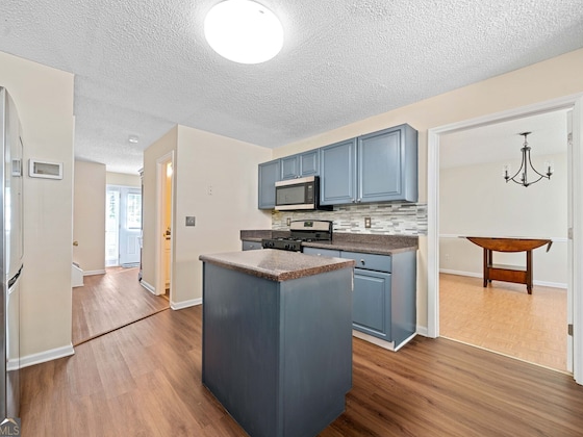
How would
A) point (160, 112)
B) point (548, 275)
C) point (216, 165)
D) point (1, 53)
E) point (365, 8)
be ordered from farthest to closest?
point (548, 275) > point (216, 165) > point (160, 112) > point (1, 53) > point (365, 8)

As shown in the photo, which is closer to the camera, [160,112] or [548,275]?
[160,112]

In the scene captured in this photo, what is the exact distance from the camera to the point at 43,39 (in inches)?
66.4

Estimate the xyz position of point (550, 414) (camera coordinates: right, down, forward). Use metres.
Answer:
(1.50, 1.14, 1.51)

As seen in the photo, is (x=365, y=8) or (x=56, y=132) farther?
(x=56, y=132)

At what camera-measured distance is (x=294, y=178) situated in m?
3.59

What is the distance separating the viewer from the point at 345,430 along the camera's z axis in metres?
1.38

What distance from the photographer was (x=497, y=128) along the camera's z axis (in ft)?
11.5

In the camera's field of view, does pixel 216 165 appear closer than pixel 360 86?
No

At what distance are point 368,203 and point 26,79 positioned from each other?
126 inches

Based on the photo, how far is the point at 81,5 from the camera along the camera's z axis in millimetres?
1417

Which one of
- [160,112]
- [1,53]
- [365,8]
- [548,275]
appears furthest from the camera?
[548,275]

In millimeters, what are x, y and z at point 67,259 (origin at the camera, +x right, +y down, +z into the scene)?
(-1873, 342, 2104)

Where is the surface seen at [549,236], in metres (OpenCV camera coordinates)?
(4.58, 0.32, 4.63)

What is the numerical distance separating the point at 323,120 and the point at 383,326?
235cm

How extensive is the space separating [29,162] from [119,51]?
1.10 m

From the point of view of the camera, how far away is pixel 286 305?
1.18 metres

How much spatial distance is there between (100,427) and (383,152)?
2943 millimetres

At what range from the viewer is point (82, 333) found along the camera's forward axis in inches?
97.9

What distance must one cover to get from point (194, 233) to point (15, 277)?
2.09 m

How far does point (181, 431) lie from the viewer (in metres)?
1.33

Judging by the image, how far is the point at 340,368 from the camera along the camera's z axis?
1500 mm

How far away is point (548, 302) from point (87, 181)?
827 cm
